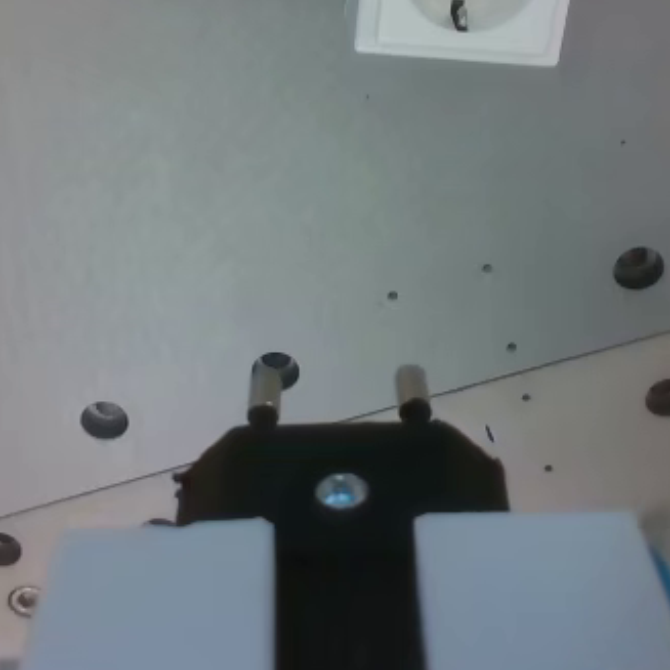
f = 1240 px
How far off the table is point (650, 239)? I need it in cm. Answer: 0.0 cm
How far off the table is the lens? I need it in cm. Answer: 39.0 cm
